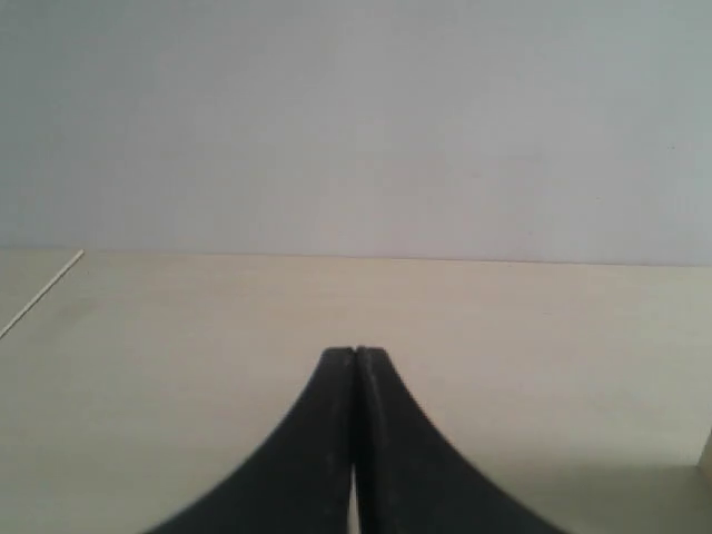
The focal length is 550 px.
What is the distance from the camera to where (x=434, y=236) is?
730 millimetres

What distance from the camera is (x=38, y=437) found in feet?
1.50

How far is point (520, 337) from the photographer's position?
23.28 inches

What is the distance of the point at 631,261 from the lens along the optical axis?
0.74 m

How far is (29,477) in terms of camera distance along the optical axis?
423 mm

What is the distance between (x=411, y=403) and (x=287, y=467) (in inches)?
1.07

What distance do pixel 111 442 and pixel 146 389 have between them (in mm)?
64

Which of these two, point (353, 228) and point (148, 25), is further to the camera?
point (353, 228)

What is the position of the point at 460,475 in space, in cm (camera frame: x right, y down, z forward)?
(1.4, 3.0, 7.1)

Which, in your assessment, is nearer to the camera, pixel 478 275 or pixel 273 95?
pixel 273 95

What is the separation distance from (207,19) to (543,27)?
37.1 centimetres

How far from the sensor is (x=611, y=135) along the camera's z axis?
66.1cm

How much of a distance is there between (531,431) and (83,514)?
1.164 feet

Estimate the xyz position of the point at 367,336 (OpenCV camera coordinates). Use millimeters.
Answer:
(15, 102, 590)

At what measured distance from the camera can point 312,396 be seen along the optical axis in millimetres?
93

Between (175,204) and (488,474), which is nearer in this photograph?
(488,474)

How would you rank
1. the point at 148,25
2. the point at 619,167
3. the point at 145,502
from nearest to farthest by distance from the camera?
the point at 145,502
the point at 148,25
the point at 619,167

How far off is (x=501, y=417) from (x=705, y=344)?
0.27 metres

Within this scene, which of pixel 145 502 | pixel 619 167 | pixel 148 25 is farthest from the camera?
pixel 619 167

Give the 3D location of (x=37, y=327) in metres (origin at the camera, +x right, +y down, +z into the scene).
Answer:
(-0.343, 0.092, 0.600)

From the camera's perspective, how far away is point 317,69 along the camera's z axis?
0.63 metres

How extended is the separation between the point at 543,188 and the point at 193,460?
508mm

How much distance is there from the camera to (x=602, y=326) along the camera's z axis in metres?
0.61
